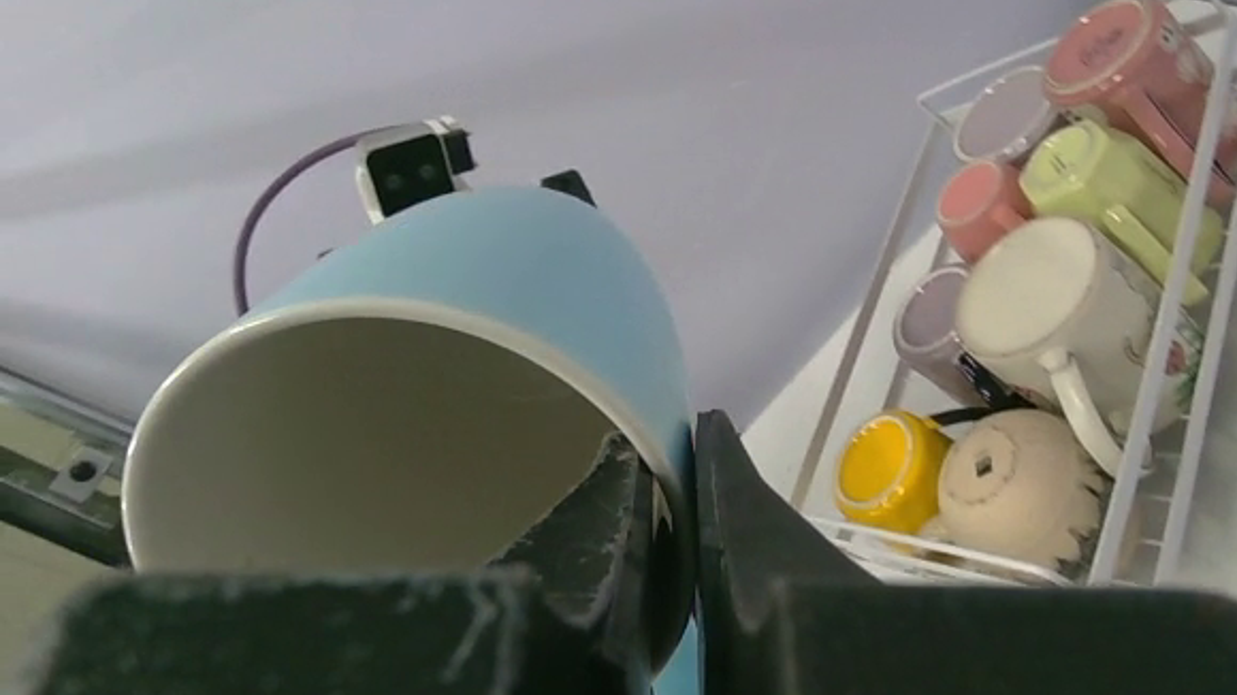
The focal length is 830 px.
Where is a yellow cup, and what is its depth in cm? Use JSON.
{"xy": [892, 457], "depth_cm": 54.6}
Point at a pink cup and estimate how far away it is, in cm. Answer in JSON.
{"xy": [984, 205], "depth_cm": 57.5}
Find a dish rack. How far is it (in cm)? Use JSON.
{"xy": [1154, 493], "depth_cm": 48.0}
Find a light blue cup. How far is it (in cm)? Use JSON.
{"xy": [410, 403], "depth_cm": 17.5}
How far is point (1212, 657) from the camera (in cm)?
3.2
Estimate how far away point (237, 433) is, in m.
0.135
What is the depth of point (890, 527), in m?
0.533
